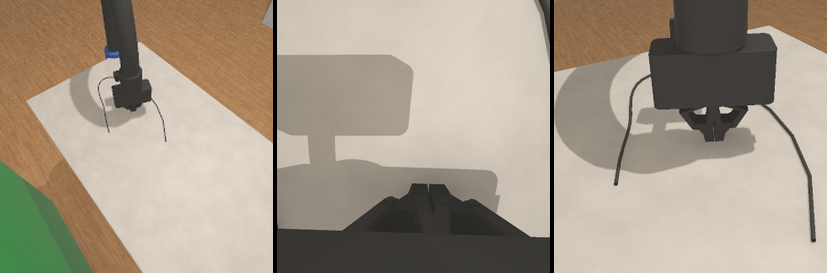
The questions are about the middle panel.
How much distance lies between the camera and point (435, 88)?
9.0 centimetres

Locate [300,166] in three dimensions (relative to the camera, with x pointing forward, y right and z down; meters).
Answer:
(0.104, -0.071, 0.019)

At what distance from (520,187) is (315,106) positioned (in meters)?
0.133

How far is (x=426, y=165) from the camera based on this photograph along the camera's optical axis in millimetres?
103

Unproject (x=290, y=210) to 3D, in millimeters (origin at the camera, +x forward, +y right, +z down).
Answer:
(113, -84, 50)

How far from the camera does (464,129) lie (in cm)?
9.6

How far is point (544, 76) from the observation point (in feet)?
0.287

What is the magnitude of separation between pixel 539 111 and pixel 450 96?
0.050 m

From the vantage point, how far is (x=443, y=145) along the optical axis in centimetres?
9.9

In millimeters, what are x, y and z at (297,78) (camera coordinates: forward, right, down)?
(90, -62, -31)

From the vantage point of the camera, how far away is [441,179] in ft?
0.346

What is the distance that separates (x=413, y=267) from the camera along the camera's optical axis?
39mm

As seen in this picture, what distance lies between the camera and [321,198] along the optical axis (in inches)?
4.35

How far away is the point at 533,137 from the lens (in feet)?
0.318
